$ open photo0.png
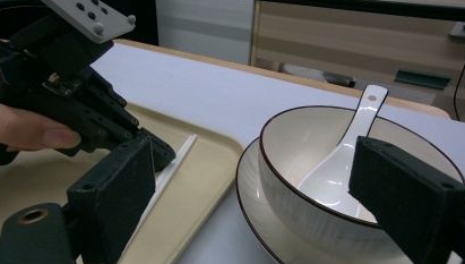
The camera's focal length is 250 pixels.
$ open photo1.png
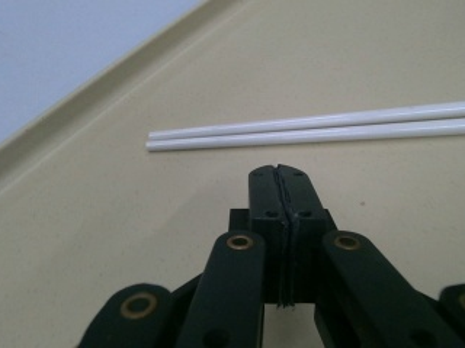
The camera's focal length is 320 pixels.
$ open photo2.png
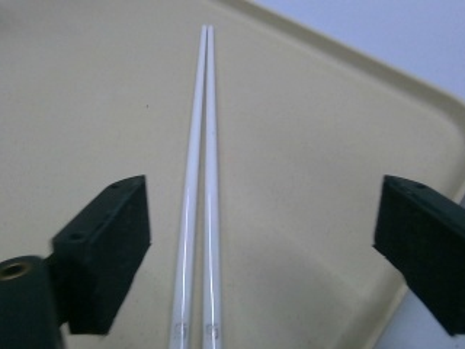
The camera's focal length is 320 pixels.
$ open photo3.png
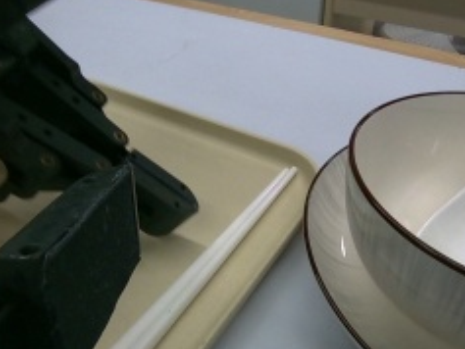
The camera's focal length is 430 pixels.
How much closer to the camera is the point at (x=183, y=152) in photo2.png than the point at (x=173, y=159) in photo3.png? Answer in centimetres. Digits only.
9.4
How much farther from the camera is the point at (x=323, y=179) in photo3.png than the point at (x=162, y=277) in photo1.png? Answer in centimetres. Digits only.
8.4
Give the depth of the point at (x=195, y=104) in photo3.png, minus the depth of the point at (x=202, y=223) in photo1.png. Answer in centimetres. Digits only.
20.1
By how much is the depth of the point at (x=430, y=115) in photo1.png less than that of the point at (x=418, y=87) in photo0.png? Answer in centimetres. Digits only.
100.9
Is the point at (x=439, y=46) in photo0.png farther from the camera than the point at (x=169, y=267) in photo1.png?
yes
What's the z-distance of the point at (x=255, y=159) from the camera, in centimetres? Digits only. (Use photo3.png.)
26.2
